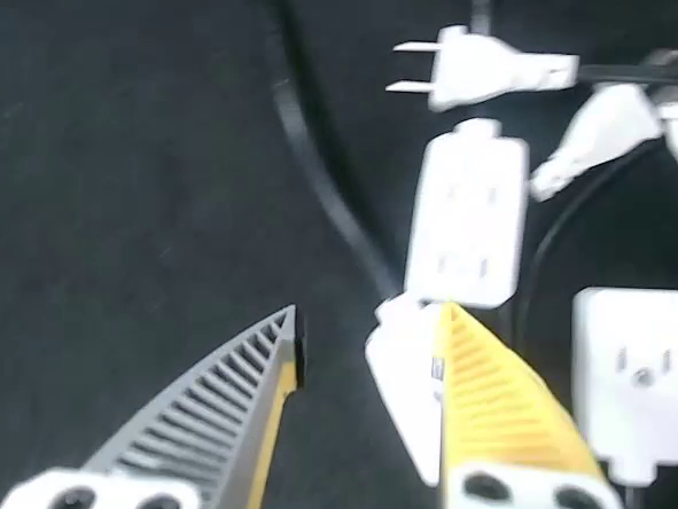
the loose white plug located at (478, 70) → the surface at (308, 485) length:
15.4 centimeters
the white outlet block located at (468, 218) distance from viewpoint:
16.2 centimeters
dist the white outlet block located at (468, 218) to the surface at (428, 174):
1.9 centimeters
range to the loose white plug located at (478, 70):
16.7 centimeters
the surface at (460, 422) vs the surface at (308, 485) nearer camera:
the surface at (460, 422)
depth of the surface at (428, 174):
16.5 centimeters
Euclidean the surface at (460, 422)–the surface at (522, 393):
1.3 centimeters
